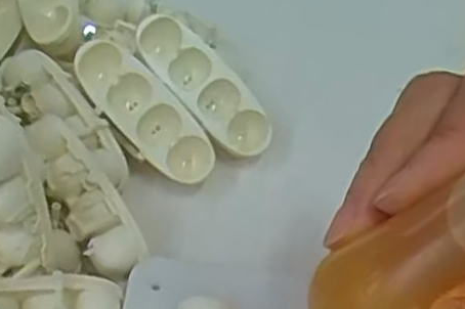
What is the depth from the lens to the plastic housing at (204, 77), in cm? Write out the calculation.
Edges: (145, 17), (263, 152)
Real size across the line of sight ~ 6.8 cm
Size in the image = sqrt((263 - 145)**2 + (152 - 17)**2) = 179 px
Focal length ~ 760 px
Distance = focal length * real size / size in the image = 760 * 6.8 / 179 = 28.9 cm
